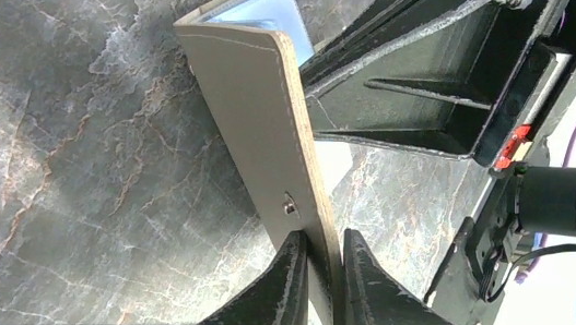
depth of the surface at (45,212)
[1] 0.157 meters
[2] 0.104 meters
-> 1
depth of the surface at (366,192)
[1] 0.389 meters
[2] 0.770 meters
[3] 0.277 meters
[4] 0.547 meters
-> 3
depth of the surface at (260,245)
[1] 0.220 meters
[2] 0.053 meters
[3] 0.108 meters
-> 1
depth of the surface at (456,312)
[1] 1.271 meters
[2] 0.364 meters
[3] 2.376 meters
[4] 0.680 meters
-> 2
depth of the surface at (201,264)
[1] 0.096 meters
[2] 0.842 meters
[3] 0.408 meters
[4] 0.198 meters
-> 4
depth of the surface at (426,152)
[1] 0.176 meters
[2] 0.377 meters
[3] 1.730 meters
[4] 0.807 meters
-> 1
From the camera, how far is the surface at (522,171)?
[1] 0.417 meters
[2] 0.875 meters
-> 1
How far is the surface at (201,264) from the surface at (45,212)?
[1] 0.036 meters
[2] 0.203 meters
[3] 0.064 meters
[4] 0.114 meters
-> 3
